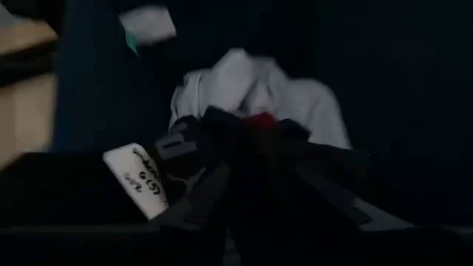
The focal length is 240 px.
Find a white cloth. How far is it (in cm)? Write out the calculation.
Position in the image: (245, 87)
Endpoints: (184, 85), (337, 104)
Apparent size = sqrt((337 - 184)**2 + (104 - 85)**2) = 154 px
Physical size ~ 20.7 cm
Distance from the camera = focal length * physical size / apparent size = 240 * 20.7 / 154 = 32.3 cm
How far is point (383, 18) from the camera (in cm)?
22.1
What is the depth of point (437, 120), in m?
0.20
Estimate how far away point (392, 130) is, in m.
0.25
